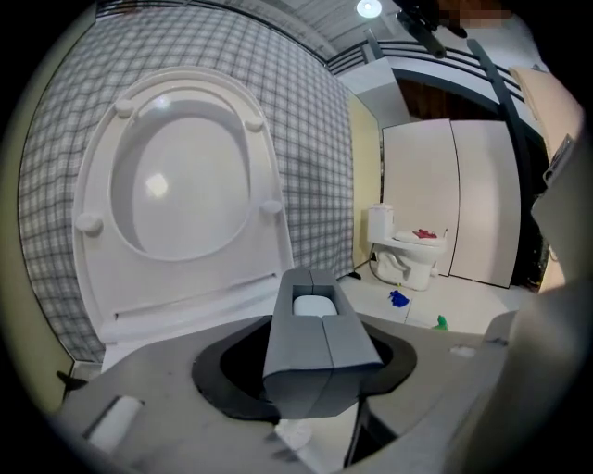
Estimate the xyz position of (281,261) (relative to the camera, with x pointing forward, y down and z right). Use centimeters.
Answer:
(28.7, 4.6, -3.6)

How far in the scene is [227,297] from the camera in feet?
0.683

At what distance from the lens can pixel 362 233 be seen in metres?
1.255

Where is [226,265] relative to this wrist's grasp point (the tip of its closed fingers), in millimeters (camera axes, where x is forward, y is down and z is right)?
(97, -12, -123)

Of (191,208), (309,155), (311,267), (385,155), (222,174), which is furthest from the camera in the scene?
(385,155)

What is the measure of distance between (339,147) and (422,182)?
1090mm

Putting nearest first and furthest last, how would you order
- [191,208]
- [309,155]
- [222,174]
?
[191,208] < [222,174] < [309,155]

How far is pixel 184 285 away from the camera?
0.165m

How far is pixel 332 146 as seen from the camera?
2.543 ft

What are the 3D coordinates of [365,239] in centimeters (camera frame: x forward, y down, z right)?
(131.2, -0.1, 66.4)

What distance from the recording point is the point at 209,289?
192 mm

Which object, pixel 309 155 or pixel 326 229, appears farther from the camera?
pixel 326 229

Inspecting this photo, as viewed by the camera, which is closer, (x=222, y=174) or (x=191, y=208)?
(x=191, y=208)

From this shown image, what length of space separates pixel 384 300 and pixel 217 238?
1033 mm

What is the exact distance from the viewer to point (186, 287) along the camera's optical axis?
0.548 ft

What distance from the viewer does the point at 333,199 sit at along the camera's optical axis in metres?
0.854

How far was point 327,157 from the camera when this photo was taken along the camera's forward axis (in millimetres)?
761

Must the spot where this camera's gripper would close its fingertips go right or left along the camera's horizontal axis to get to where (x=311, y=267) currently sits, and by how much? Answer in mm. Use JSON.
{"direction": "right", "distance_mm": 69}

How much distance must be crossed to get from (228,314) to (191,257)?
4.05 inches

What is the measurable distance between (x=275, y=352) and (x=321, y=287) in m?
0.055

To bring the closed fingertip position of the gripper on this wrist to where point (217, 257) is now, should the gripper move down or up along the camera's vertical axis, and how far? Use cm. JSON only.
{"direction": "up", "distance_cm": 2.5}

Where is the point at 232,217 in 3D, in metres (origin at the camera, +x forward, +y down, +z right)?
(0.257, -0.044, -0.130)

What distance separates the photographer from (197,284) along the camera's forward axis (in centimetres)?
17.8

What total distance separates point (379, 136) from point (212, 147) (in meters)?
1.905

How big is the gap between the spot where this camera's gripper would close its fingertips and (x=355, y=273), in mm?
1210

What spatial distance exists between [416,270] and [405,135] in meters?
1.520

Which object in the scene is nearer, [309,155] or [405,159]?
[309,155]
